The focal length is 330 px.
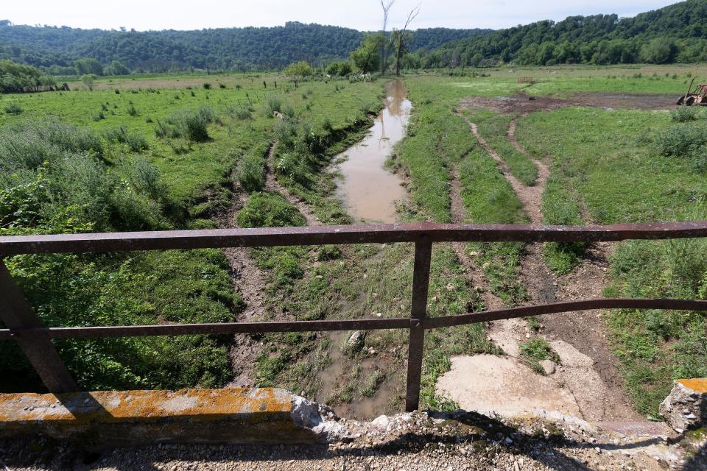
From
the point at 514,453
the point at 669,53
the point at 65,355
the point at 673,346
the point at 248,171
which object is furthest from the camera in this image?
the point at 669,53

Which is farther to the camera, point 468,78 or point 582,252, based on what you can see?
point 468,78

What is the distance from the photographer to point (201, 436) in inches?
85.2

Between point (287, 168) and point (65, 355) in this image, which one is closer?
point (65, 355)

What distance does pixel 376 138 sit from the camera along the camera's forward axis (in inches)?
811

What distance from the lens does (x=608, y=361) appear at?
470 cm

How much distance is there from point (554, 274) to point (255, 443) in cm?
683

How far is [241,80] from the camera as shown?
210 ft

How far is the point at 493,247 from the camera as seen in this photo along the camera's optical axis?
25.9ft

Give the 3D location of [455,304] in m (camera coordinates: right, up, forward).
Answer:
(1.94, -1.31, 6.29)

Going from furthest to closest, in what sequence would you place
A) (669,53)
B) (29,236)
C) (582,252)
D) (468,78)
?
(669,53) > (468,78) > (582,252) > (29,236)

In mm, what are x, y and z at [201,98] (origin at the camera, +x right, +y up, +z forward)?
(-15194, 13649, 33031)

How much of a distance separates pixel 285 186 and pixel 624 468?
448 inches

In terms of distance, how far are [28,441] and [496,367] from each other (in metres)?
4.97

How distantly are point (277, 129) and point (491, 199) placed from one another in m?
11.0

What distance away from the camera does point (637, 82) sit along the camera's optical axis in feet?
124

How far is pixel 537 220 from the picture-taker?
30.3 ft

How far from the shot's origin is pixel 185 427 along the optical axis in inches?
83.5

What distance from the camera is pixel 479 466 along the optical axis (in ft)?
6.67

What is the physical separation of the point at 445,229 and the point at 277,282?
594 centimetres

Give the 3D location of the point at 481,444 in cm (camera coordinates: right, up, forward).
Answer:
(83, -135, 214)

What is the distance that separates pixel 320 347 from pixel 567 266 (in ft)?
17.6
